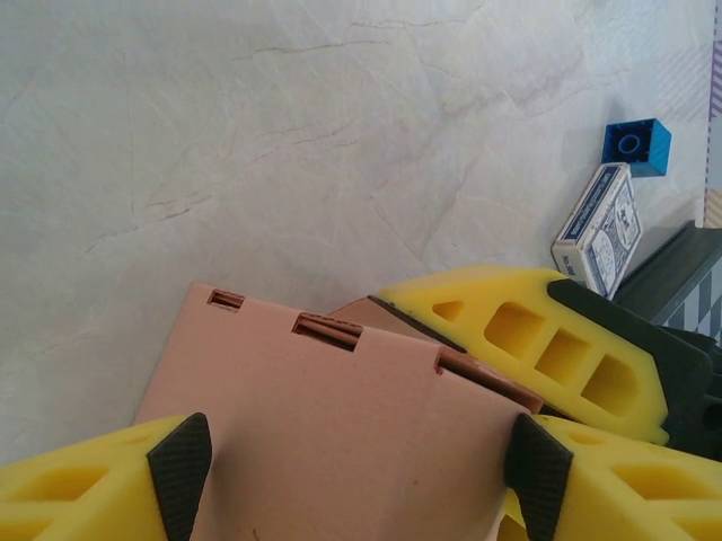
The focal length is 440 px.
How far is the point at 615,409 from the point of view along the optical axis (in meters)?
0.095

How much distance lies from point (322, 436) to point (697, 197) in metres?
0.576

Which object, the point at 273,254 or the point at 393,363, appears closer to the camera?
the point at 393,363

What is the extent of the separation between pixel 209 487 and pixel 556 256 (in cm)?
25.9

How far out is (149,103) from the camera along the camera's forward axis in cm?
12.9

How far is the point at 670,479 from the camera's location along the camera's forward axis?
0.222 feet

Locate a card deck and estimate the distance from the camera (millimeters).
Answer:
(598, 225), 289 millimeters

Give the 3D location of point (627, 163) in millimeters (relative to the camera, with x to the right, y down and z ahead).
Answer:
(194, -77, 312)

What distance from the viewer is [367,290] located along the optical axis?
0.626ft

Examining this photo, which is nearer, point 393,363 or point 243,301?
point 393,363

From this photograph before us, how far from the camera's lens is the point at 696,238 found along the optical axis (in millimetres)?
439

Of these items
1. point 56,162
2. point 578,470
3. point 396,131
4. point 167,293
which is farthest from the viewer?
point 396,131

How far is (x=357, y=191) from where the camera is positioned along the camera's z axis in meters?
0.182

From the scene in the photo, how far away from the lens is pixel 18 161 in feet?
0.365

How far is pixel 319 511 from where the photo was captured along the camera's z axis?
0.266 feet

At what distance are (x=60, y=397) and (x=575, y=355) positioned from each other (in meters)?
0.133

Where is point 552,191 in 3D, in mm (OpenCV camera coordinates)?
(127, -52, 283)

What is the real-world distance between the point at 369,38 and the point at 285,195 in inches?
2.97
